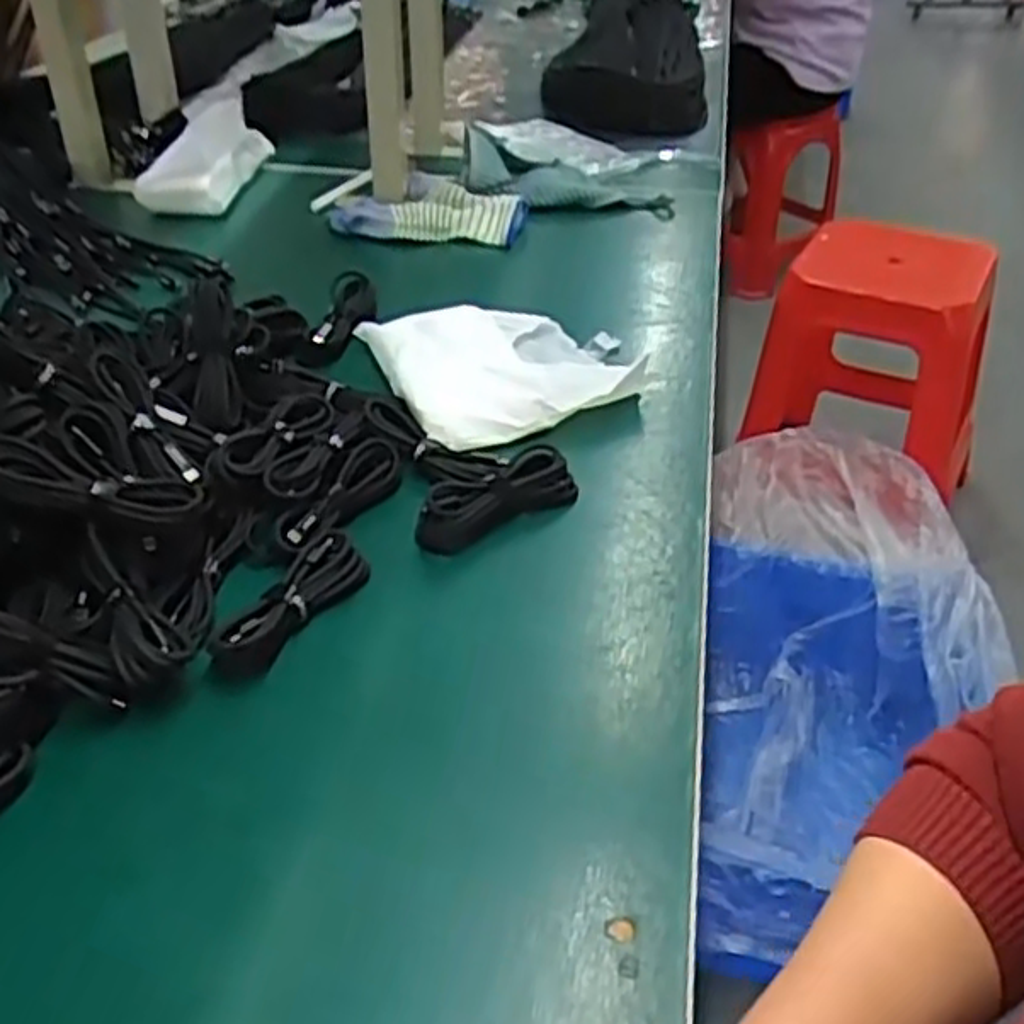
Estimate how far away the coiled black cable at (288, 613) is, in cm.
56.0
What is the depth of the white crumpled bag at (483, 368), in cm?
76.8
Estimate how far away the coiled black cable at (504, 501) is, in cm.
63.3
